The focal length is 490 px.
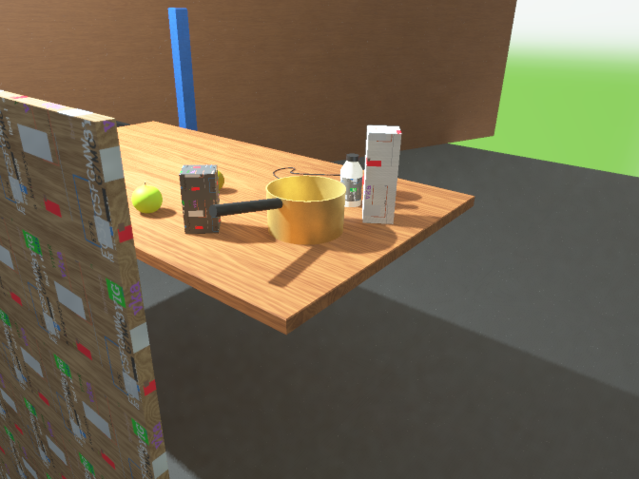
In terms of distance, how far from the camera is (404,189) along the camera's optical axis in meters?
1.339

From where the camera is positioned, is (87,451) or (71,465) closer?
(87,451)

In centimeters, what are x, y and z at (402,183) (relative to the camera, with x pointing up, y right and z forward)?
(15.6, 23.3, 138.4)

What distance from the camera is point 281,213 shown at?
0.994 metres

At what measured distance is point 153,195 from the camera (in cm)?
111.7

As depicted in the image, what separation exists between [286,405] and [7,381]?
106.7cm

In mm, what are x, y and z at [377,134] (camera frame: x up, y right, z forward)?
(221, 123, 1035)

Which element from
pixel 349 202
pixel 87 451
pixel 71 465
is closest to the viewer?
pixel 87 451

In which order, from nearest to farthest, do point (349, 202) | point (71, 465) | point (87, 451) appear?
point (87, 451) → point (71, 465) → point (349, 202)

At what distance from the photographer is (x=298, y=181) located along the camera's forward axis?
1.121 meters

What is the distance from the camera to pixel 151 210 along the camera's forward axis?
1.127 meters

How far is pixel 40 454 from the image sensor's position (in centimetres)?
95.3

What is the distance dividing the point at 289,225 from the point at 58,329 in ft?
1.544

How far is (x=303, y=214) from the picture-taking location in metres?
0.980

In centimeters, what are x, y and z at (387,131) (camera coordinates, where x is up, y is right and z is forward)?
(22.8, 14.4, 104.4)

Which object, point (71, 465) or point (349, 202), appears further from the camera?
point (349, 202)

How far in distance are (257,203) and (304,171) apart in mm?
563

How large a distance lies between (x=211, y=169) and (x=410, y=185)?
0.590 meters

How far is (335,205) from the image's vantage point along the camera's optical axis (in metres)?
0.999

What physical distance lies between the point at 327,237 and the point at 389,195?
0.591 feet

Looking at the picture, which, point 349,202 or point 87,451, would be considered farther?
point 349,202

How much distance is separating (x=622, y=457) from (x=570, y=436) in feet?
0.521

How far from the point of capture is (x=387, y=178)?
1.073 meters
